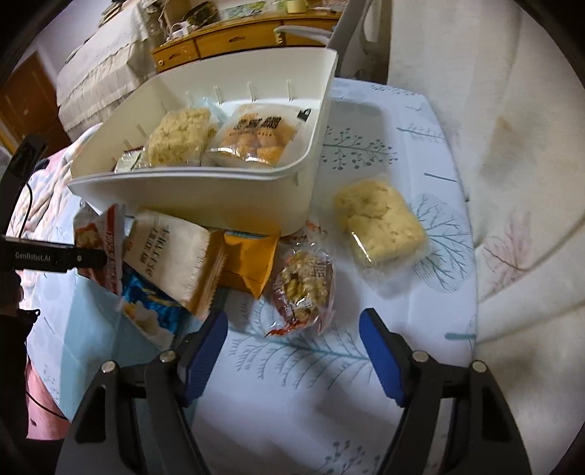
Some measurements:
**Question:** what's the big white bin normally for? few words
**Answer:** holding or storing items

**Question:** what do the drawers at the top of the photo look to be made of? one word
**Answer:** wood

**Question:** Compute the depth of the spot at (305, 286) in camera coordinates.
**Answer:** ~14.0 cm

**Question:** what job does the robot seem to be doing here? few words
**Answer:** sorting packets into a bin

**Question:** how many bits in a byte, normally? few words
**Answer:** eight bits

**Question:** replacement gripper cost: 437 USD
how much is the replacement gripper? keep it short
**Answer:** 437 USD

